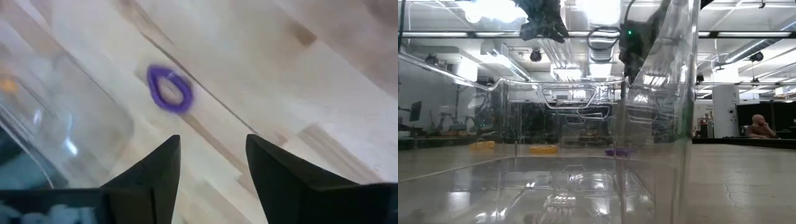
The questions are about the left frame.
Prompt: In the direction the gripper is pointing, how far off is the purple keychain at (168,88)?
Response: 4.1 inches

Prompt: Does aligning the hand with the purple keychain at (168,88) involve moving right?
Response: no

